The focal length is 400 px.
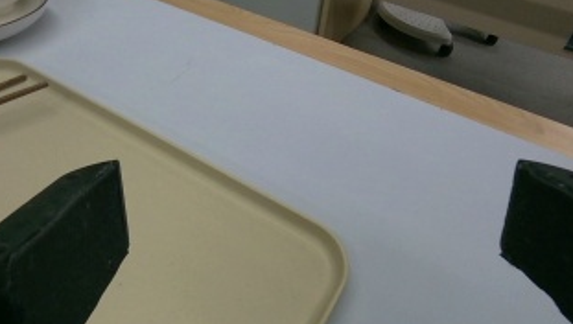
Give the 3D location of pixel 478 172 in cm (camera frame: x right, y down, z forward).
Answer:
(16.2, 0.8, 34.2)

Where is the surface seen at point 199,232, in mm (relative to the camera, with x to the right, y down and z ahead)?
(-56, 46, 261)

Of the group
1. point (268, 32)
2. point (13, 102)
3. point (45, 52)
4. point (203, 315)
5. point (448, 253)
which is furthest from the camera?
point (268, 32)

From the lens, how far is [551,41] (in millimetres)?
1192

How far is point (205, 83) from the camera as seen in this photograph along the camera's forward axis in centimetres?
39.0

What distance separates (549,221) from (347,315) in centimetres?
17.2

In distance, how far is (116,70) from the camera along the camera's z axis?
15.29 inches

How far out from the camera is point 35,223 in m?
0.062

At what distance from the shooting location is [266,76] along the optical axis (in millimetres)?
412

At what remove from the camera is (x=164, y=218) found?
0.267 meters

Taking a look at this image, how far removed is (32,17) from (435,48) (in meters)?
1.710

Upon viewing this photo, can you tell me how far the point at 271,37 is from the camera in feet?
1.666

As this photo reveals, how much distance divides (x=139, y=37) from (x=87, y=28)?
6.2cm

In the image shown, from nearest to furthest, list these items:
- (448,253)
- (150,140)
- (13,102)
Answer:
(448,253) → (150,140) → (13,102)

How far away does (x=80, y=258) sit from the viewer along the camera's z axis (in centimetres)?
7.1

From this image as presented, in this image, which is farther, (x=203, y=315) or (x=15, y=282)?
(x=203, y=315)

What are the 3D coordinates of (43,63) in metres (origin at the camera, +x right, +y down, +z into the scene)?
(-0.240, -0.097, 0.384)

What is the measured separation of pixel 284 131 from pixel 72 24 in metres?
0.291

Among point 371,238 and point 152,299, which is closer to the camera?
point 152,299

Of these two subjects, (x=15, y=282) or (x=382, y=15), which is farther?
(x=382, y=15)

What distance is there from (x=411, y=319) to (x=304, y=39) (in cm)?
37.5

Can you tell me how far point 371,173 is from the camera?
1.062ft

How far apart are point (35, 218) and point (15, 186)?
0.253m
